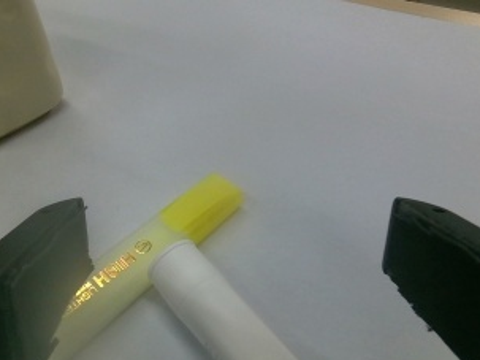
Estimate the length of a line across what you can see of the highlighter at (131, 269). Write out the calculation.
Actual size ~ 2.5 cm
Endpoints: (112, 247), (148, 288)
Size in pixels = sqrt((148 - 112)**2 + (288 - 247)**2) = 55 px
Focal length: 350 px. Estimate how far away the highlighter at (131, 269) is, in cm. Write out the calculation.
Distance from the camera = focal length * actual size / size in pixels = 350 * 2.5 / 55 = 15.9 cm
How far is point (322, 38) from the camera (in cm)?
31.5
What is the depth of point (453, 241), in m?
0.07
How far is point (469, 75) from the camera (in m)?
0.27
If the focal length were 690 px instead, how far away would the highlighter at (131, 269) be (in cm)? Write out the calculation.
Distance from the camera = focal length * actual size / size in pixels = 690 * 2.5 / 55 = 31.4 cm
